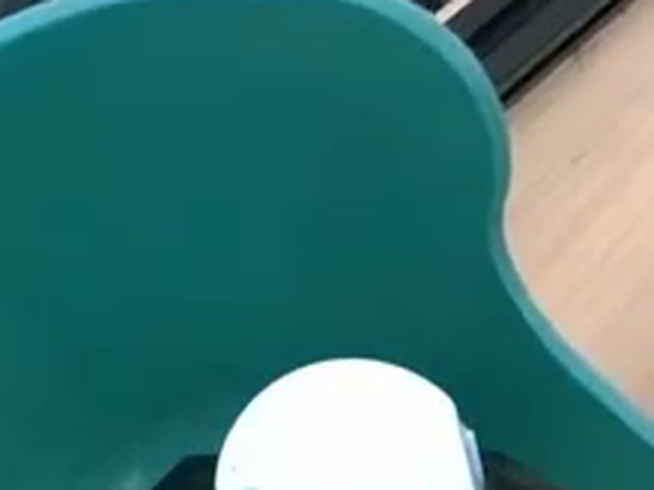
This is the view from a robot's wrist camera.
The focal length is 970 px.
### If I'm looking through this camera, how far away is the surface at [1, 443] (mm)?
Its depth is about 160 millimeters.

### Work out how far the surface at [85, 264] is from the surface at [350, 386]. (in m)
Straight line: 0.060 meters.

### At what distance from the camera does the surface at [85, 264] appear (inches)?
5.4 inches.

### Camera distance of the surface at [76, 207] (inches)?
About 5.0 inches from the camera.

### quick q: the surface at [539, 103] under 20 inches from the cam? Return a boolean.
True

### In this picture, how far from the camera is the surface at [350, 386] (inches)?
It's about 3.6 inches away.

